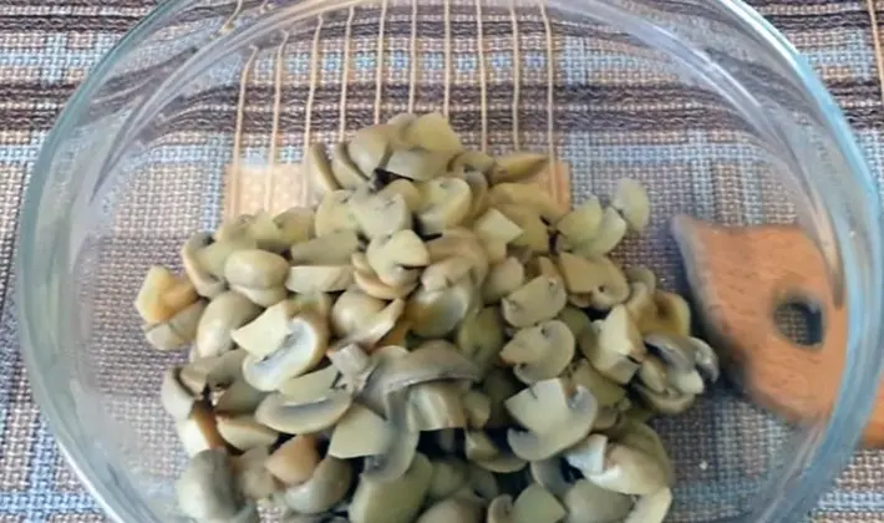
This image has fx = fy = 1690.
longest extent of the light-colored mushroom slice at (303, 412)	26 millimetres.
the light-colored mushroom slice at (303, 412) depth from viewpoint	468 millimetres.
